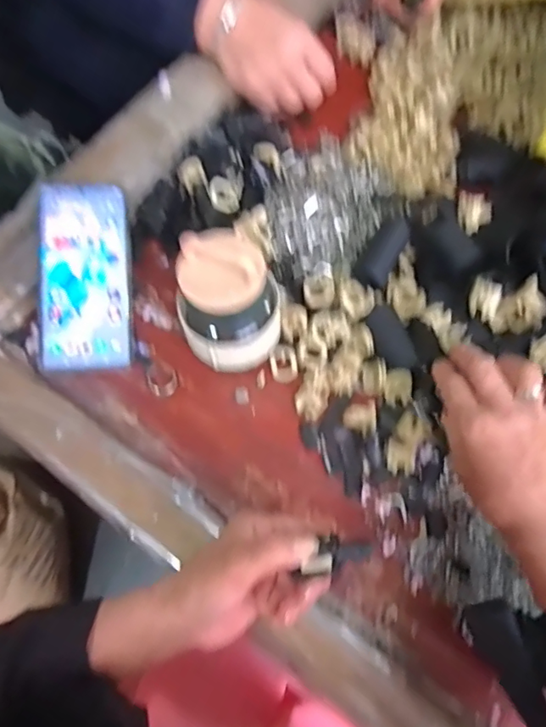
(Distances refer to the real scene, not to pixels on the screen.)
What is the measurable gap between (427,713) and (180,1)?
633mm

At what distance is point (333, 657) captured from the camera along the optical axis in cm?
35.2

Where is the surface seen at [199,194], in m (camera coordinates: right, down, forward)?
(-0.068, -0.157, 0.485)

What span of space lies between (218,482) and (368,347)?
0.16 metres

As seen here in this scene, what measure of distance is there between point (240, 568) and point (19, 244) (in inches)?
13.51

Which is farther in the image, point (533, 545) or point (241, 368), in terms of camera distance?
point (241, 368)

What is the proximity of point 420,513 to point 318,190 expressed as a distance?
29.6 centimetres

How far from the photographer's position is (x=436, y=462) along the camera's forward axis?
0.41 metres

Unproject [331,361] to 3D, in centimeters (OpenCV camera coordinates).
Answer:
(4.9, -0.2, 43.8)

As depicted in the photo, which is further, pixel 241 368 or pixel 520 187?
pixel 520 187

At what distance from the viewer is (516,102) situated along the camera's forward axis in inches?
20.35

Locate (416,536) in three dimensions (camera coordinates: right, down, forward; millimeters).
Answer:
(107, 129, 389)

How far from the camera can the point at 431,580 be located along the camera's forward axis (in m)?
0.38

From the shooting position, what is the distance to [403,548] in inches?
15.27

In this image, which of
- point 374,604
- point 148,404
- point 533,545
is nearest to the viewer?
point 533,545

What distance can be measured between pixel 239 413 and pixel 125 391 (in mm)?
99

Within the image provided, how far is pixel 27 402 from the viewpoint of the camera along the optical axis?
1.367 ft

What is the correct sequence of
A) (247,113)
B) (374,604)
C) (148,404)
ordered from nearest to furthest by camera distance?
(374,604), (148,404), (247,113)

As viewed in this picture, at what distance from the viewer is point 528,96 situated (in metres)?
0.52

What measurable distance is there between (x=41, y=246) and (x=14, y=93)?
409 millimetres

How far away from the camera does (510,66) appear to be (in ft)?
1.68

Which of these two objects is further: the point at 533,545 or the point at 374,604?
the point at 374,604

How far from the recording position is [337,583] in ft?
1.25
